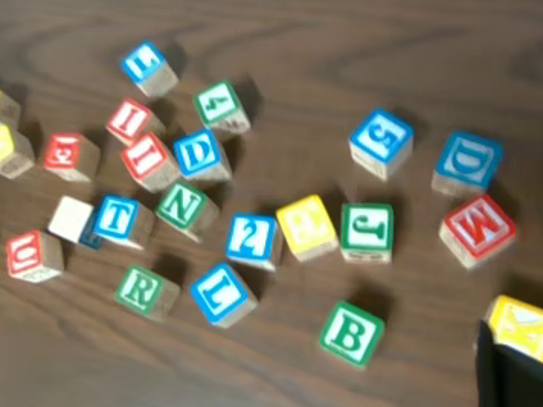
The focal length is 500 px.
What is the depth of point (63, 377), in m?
0.376
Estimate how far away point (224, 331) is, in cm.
34.7
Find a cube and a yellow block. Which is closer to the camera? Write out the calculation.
Cube: at (147, 293), depth ~ 34.0 cm
Yellow block: at (522, 323), depth ~ 26.4 cm
Comparison: 26.4 < 34.0
Closer to the camera: yellow block
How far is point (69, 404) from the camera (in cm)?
36.8
